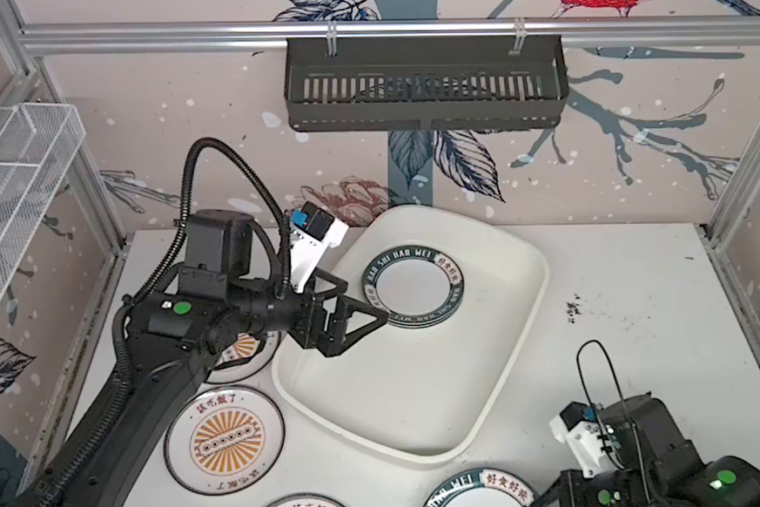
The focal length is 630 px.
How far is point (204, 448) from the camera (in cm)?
94.8
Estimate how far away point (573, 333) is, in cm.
109.1
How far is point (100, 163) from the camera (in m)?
1.148
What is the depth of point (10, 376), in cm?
96.1
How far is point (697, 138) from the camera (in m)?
1.109
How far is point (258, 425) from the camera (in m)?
0.972
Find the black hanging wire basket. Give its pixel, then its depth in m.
(366, 89), 1.069 m
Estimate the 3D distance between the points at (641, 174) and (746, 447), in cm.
51.0
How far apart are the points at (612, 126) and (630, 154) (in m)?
0.078
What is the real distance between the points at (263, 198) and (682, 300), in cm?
81.5
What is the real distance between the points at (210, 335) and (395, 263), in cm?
62.3
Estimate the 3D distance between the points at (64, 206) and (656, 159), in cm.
107.7
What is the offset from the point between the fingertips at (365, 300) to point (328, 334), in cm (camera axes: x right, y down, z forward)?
-3.6, 3.3, -8.7
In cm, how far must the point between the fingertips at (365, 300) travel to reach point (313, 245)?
11.3
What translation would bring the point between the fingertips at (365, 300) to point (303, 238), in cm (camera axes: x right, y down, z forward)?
-6.3, -6.8, -8.9
